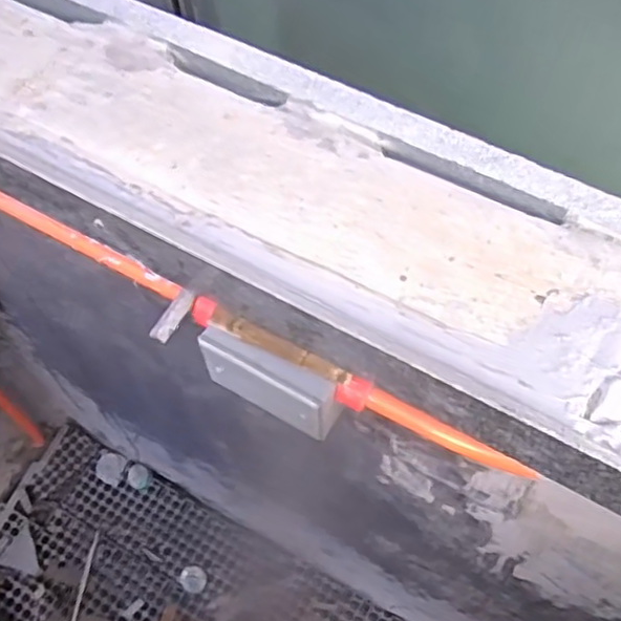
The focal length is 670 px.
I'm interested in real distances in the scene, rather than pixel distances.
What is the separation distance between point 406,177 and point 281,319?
171 mm

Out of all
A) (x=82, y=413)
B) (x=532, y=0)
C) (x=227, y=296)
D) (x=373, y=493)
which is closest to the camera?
(x=227, y=296)

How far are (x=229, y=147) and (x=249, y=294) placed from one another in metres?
0.147

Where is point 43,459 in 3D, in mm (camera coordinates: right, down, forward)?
(-647, 366, 1651)

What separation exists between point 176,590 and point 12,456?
500 millimetres

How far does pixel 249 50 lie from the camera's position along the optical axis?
65.9 centimetres

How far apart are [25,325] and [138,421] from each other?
29.2cm

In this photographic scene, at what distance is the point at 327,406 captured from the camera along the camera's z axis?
0.536 meters

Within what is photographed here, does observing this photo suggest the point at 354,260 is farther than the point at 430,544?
No

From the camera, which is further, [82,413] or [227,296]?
[82,413]

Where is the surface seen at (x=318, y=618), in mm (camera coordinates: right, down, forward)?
(16, 641, 1360)

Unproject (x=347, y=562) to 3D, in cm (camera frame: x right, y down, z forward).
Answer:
(7.9, 53.6, 139.3)

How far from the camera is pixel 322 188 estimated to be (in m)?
0.576

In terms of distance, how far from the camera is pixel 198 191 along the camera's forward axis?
0.577 m

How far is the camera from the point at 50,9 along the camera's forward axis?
737 mm

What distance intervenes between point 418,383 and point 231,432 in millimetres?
517

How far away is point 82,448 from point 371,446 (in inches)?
46.06

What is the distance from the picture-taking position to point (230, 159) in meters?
0.593

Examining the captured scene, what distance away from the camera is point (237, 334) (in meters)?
0.552

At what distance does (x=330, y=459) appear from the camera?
78.3cm

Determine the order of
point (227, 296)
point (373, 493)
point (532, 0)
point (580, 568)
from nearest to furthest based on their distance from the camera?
point (227, 296) → point (580, 568) → point (532, 0) → point (373, 493)

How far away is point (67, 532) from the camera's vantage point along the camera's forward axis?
5.163 feet
